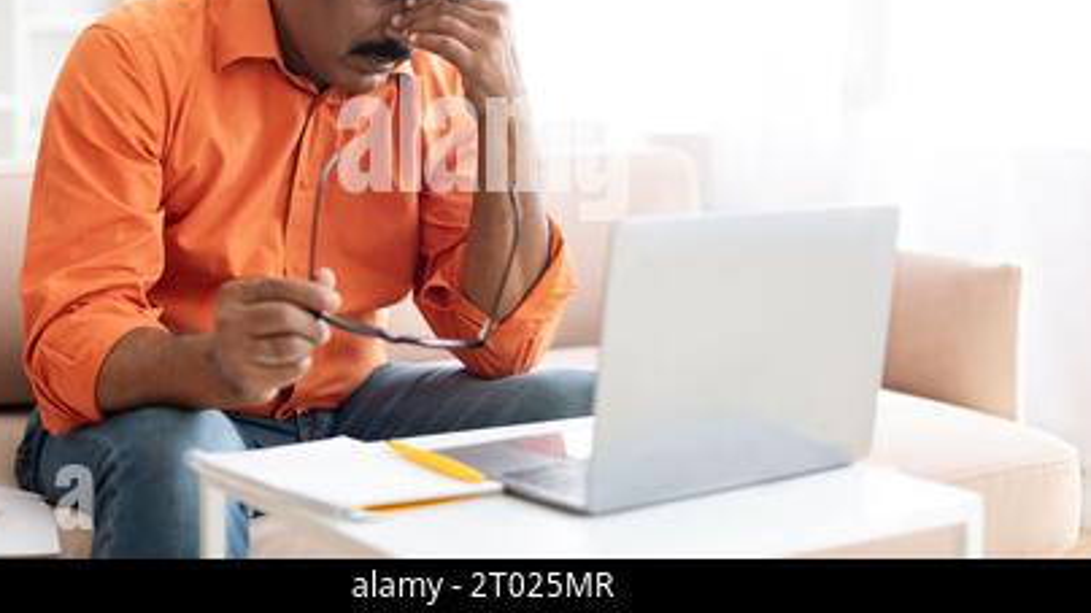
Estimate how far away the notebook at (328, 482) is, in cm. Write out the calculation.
Edge pixels: (210, 479), (486, 479)
Physical size across the view: about 21.4 cm
Size in the image = 486 - 210 = 276 px
Focal length: about 1620 px
Distance from the camera = focal length * physical size / size in the image = 1620 * 21.4 / 276 = 125.6 cm
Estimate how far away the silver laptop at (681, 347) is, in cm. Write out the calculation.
Edge pixels: (448, 452), (873, 432)
Physical size across the view: about 32.9 cm
Size in the image = sqrt((873 - 448)^2 + (452 - 432)^2) = 425 px
Distance from the camera = focal length * physical size / size in the image = 1620 * 32.9 / 425 = 125.4 cm
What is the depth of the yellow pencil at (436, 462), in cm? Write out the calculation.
Edge pixels: (388, 444), (483, 480)
Physical size across the view: about 8.3 cm
Size in the image = sqrt((483 - 388)^2 + (480 - 444)^2) = 102 px
Distance from the camera = focal length * physical size / size in the image = 1620 * 8.3 / 102 = 131.8 cm
